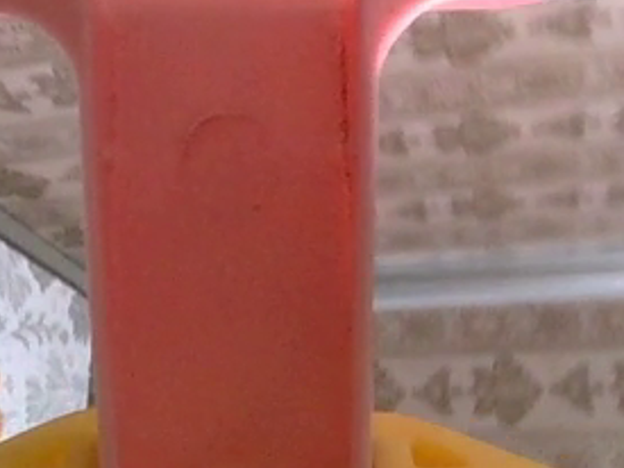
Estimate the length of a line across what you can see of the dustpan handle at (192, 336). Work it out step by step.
Real size ≈ 2.3 cm
Opposite edges: (96, 338), (368, 335)
Size in the image = √((368 − 96)² + (338 − 335)²) = 272 px
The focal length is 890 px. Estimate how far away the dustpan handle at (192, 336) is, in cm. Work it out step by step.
Distance from the camera = focal length × real size / size in the image = 890 × 2.3 / 272 = 7.5 cm
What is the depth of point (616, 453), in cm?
82.2
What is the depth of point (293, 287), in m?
0.076
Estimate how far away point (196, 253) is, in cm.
7.5
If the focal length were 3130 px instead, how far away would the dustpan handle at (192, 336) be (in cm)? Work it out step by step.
Distance from the camera = focal length × real size / size in the image = 3130 × 2.3 / 272 = 26.5 cm
